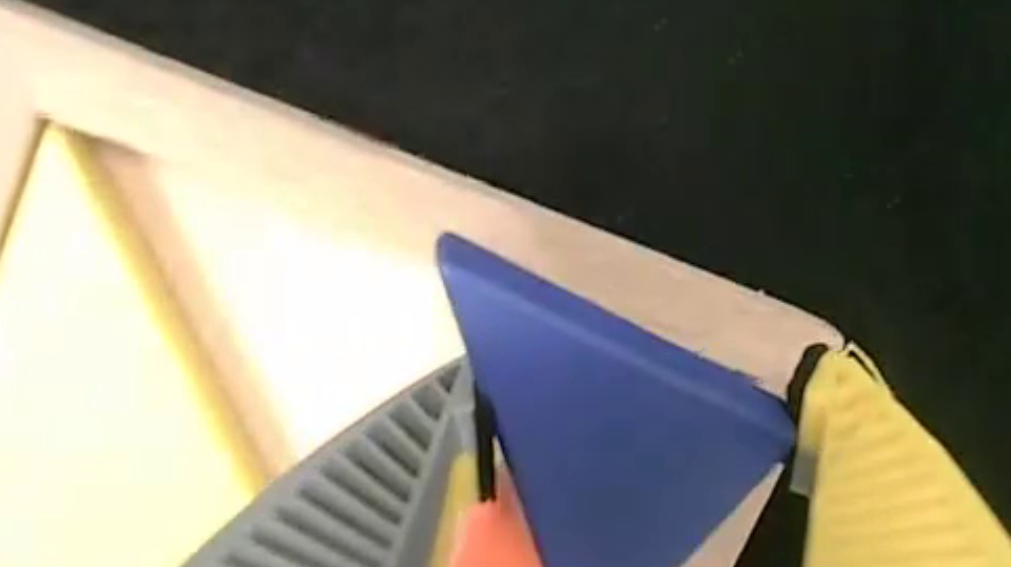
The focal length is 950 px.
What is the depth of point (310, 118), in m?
0.12
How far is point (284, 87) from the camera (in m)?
0.12
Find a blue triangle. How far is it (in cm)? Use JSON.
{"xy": [635, 439], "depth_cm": 11.9}
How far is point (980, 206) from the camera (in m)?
0.14
